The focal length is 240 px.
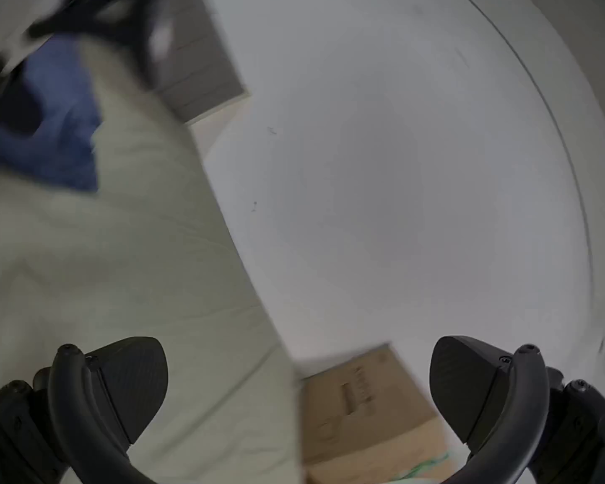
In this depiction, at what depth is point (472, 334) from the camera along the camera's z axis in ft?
3.581

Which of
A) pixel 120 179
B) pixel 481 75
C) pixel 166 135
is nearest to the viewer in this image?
pixel 120 179

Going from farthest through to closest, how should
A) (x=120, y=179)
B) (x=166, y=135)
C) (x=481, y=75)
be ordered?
(x=481, y=75)
(x=166, y=135)
(x=120, y=179)

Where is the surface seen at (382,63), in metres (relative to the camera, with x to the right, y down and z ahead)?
(0.490, -1.056, 1.099)

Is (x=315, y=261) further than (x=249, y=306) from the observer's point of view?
Yes

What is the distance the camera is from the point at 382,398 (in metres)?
0.785

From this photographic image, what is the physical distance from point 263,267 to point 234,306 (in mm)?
377

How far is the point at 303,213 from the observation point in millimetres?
1127

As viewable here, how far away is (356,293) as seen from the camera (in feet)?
3.681

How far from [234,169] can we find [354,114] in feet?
2.259

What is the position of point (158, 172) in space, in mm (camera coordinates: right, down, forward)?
(-440, -210, 620)

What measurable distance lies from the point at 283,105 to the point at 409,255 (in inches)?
40.02

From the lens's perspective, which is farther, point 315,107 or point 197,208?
point 315,107

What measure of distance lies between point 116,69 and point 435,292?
1647mm

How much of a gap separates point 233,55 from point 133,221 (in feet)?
4.337

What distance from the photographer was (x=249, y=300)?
0.939 m

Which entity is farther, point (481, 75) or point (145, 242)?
point (481, 75)

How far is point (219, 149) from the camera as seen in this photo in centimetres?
114.1

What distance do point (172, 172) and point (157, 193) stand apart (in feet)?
0.563

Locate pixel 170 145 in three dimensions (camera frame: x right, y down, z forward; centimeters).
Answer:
(-50.8, -36.7, 77.6)

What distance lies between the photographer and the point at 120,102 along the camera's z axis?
470 millimetres

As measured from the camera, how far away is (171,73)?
66.0 centimetres

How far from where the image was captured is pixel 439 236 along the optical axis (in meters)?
1.094
